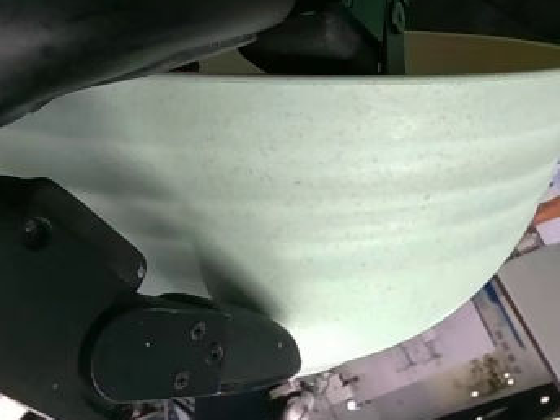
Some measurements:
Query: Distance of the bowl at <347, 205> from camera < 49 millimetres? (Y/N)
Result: N
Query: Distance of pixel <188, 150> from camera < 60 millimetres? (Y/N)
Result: N
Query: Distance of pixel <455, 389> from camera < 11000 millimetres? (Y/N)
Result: Y
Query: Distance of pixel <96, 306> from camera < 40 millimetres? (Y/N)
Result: N
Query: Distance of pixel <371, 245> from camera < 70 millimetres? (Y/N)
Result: N
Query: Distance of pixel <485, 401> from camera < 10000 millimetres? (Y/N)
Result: Y
